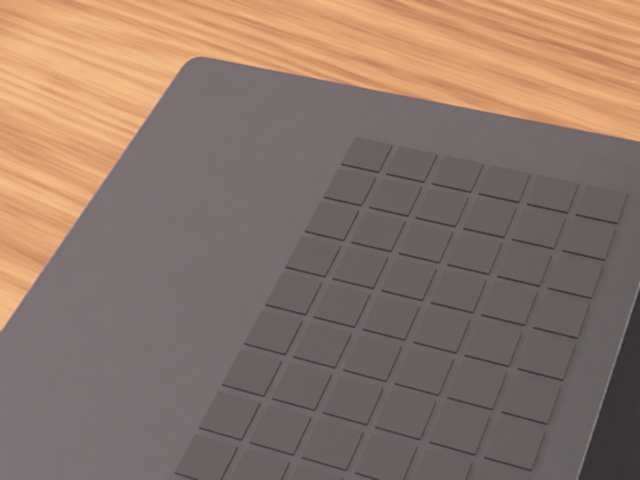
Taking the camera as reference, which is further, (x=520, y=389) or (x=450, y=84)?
(x=450, y=84)

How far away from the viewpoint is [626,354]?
438 mm

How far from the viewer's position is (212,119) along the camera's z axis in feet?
1.90

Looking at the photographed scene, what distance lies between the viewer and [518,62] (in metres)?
0.60

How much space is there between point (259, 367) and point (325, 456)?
4.5 centimetres

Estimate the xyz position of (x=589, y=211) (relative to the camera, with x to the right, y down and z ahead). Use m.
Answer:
(0.101, -0.011, 0.522)

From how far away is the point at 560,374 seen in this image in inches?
18.59

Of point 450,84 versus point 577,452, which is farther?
point 450,84

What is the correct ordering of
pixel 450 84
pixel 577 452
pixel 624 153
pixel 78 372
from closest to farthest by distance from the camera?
pixel 577 452 → pixel 78 372 → pixel 624 153 → pixel 450 84

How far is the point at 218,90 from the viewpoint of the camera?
0.59 meters

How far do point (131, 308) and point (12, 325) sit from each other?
0.145ft

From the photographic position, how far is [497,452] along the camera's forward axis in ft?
1.49

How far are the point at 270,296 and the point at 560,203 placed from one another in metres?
0.12

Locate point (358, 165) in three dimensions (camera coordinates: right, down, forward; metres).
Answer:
(0.015, -0.030, 0.550)

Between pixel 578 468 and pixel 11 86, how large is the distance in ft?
1.05

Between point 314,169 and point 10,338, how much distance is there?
136mm

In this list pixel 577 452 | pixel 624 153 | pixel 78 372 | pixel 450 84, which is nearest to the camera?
pixel 577 452

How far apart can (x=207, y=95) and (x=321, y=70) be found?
0.06 meters

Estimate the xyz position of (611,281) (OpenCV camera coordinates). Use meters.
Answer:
(0.105, 0.015, 0.499)

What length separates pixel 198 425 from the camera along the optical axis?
473 mm

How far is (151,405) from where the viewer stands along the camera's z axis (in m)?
0.48

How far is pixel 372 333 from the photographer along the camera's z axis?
0.49 metres

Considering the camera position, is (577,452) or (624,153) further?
(624,153)
